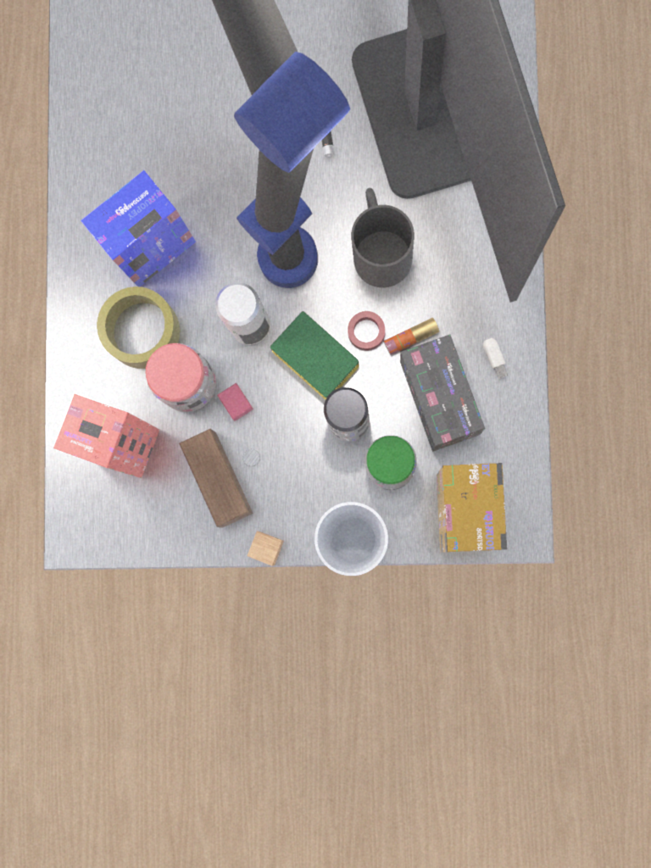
Checking: how far is the mug at (382, 243) from my camera right now?
4.9 feet.
Would a 0.084 feet slot accommodate the can at (347, 414) widthwise? Write 1 for yes and 0 for no.
0
What's the distance to the can at (347, 414) from the camera position?
4.5 feet.
Does a 0.5 feet opening suffice to grasp the mug at (382, 243) across its width? Write 1 for yes and 0 for no.
1
